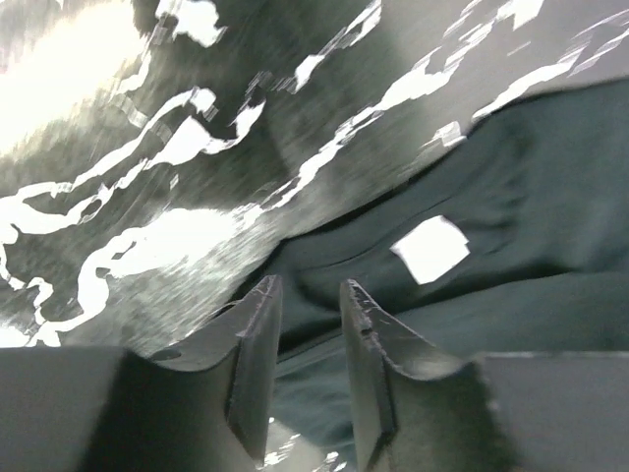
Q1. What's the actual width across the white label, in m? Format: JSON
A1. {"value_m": 0.038}

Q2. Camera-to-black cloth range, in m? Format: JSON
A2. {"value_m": 0.233}

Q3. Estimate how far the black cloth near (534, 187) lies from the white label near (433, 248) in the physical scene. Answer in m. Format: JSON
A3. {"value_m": 0.073}

